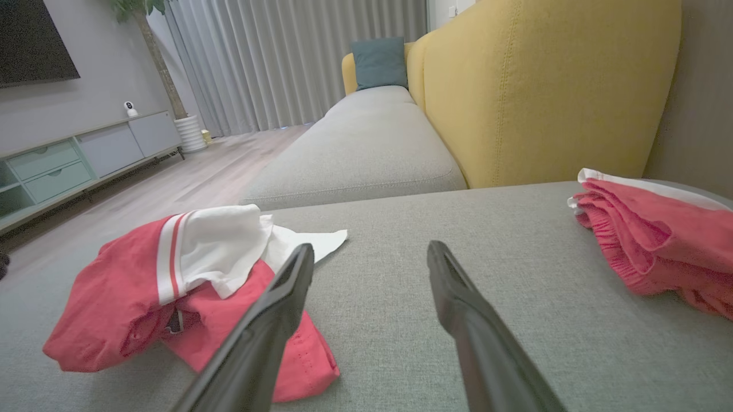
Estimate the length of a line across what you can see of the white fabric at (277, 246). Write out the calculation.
Real size ≈ 18.0 cm
Opposite edges: (158, 259), (344, 240)
Size in pixels = √((344 - 158)² + (259 - 240)²) = 187 px
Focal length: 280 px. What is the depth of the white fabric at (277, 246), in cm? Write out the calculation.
Distance from the camera = focal length · real size / size in pixels = 280 · 18.0 / 187 = 27.0 cm
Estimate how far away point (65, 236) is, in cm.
157.2
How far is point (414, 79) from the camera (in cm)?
179.3
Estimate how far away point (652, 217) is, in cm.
19.0
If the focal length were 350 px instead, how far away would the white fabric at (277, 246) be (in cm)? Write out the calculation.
Distance from the camera = focal length · real size / size in pixels = 350 · 18.0 / 187 = 33.7 cm
